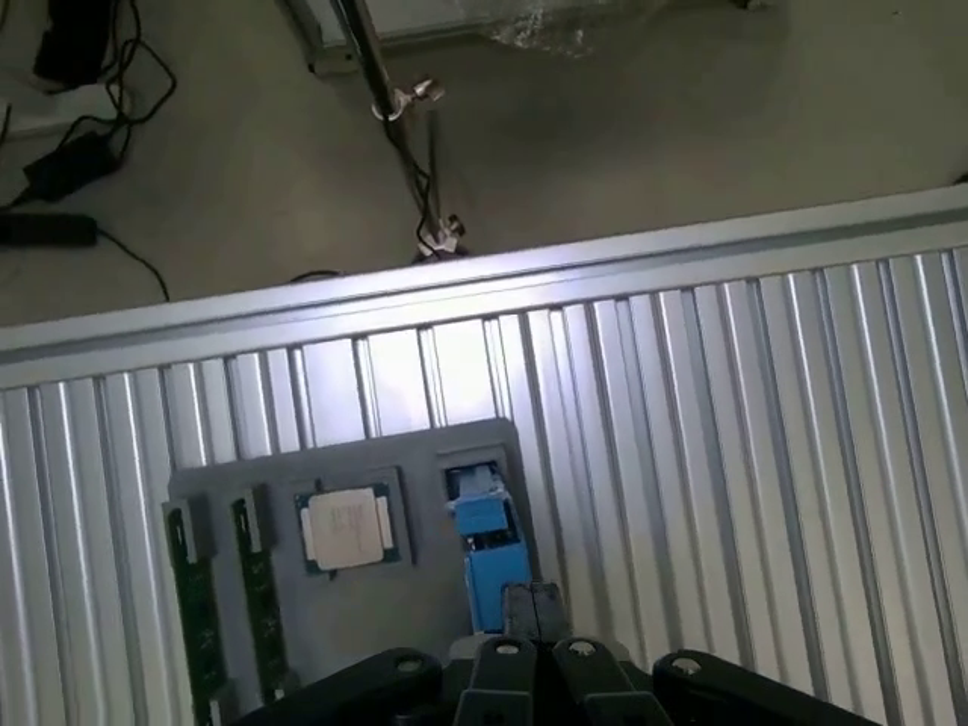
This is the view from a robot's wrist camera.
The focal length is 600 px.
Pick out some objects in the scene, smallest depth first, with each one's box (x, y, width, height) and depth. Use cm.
blue connector: [446, 463, 86, 169], 19.0 cm
green RAM module: [231, 489, 61, 214], 31.9 cm
green RAM module: [166, 502, 61, 224], 32.5 cm
metal pole: [331, 0, 111, 242], 33.5 cm
gray plastic tray: [168, 420, 367, 292], 34.0 cm
white power strip: [8, 85, 108, 54], 118.2 cm
black power adapter: [23, 132, 98, 71], 119.1 cm

